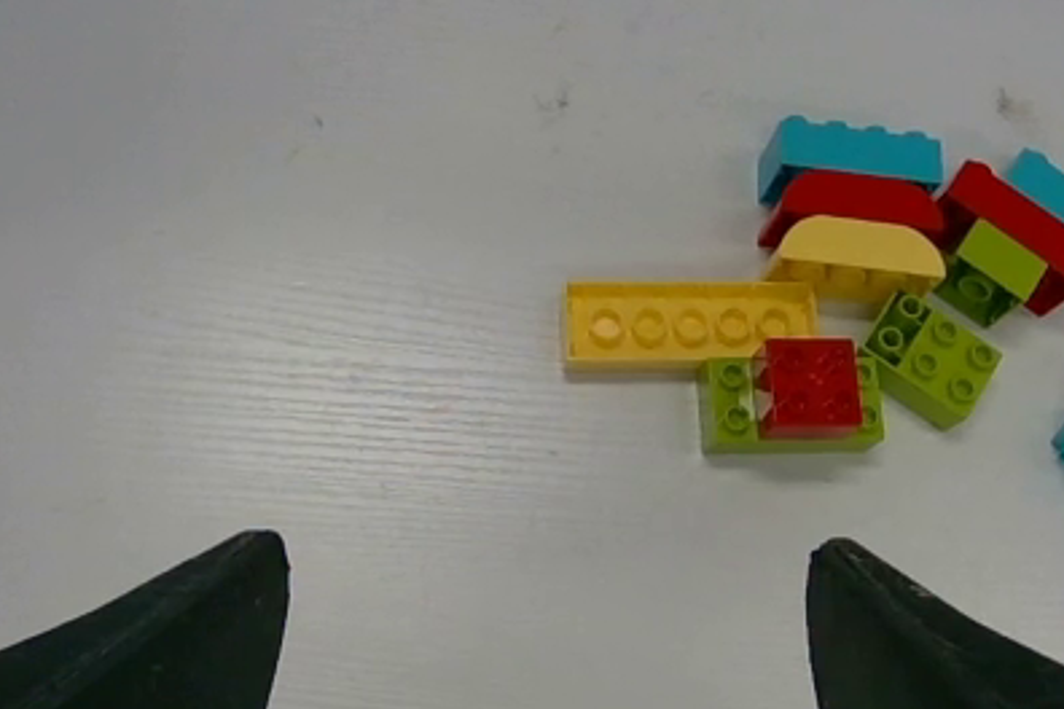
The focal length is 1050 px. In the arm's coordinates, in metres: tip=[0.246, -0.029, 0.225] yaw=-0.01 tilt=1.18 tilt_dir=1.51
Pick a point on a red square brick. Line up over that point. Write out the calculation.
Red square brick: pixel (807, 374)
Spot straight below the gripper: (478, 675)
Offset right in the image ≈ 0.106 m
Offset up in the image ≈ 0.098 m
Image right, in the arm's axes = (cos(yaw), sin(yaw)) = (cos(-0.01), sin(-0.01)) = (1.000, -0.010)
Image up, in the arm's axes = (-sin(yaw), cos(yaw)) = (0.010, 1.000)
Move = offset right · image right + offset up · image up = 0.106 · (1.000, -0.010) + 0.098 · (0.010, 1.000) = (0.107, 0.097) m
Goal = tip + move = (0.246, -0.029) + (0.107, 0.097) = (0.353, 0.068) m
Length of the move = √(0.107² + 0.097²) = 0.144 m
Lined up to begin with (within 0.02 m)? 0.144 ≥ 0.02, so no
